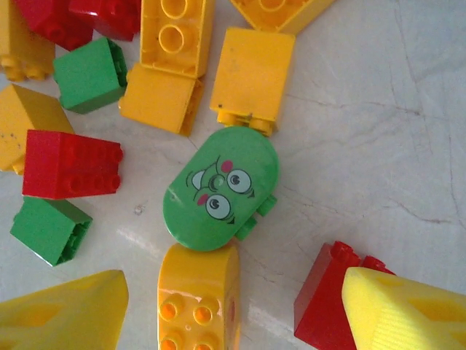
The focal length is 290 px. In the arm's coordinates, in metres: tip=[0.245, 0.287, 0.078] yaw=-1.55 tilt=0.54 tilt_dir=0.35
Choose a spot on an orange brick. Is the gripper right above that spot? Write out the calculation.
Orange brick: pixel (198, 298)
Where the gripper would land: (256, 244)
Offset right in the image: about -0.021 m
Offset up in the image: about -0.017 m
Image right, in the arm's axes = (cos(yaw), sin(yaw)) = (cos(-1.55), sin(-1.55)) = (0.021, -1.000)
Image up, in the arm's axes = (-sin(yaw), cos(yaw)) = (1.000, 0.021)
Move = offset right * image right + offset up * image up = -0.021 * (0.021, -1.000) + (-0.017) * (1.000, 0.021) = (-0.017, 0.021) m
New position = tip + move = (0.245, 0.287) + (-0.017, 0.021) = (0.228, 0.308) m
Distance to move = sqrt((-0.017)^2 + 0.021^2) = 0.027 m
Lined up (within 0.02 m)? 0.027 >= 0.02, so no
